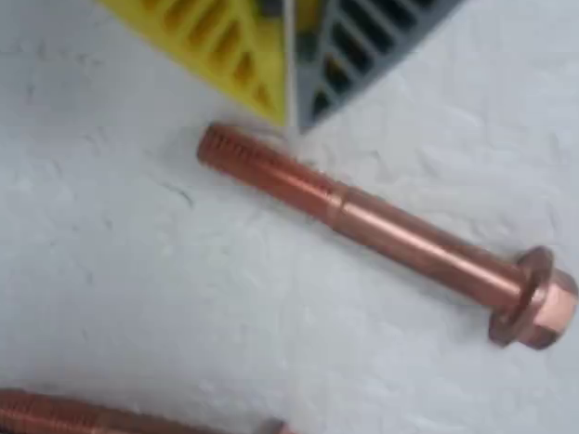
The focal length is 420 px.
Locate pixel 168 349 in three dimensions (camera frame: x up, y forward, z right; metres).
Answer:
(-0.046, 0.146, -0.042)

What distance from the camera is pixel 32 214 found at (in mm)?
153

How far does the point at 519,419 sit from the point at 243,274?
10.7 cm

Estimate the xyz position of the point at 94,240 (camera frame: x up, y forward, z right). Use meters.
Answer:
(-0.008, 0.151, -0.070)

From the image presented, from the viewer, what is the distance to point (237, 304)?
146mm

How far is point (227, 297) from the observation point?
14.6 cm

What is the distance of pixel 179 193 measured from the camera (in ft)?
0.501

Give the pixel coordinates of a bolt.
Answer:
(381, 230)

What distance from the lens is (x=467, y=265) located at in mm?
139

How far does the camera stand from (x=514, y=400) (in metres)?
0.151

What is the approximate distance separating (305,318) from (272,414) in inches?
1.40

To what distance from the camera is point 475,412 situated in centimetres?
14.6

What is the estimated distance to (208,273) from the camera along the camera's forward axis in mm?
147

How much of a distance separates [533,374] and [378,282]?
0.211 feet

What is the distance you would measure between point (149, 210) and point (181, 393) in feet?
0.217
